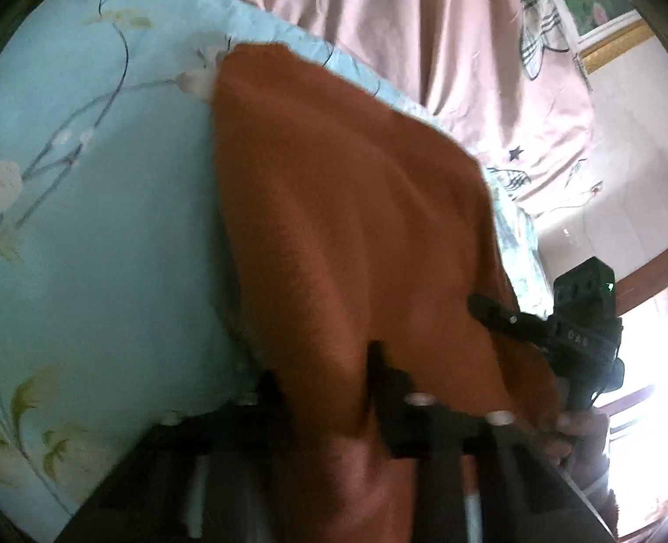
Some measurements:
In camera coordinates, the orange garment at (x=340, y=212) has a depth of 12.5 cm.
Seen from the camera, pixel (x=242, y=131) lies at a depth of 11.1 cm.
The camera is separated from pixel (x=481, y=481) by 5.0 cm.
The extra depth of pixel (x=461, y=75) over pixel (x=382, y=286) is 14.1 cm.
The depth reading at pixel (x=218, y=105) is 12.1 cm.
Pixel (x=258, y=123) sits 11.4 cm from the camera.
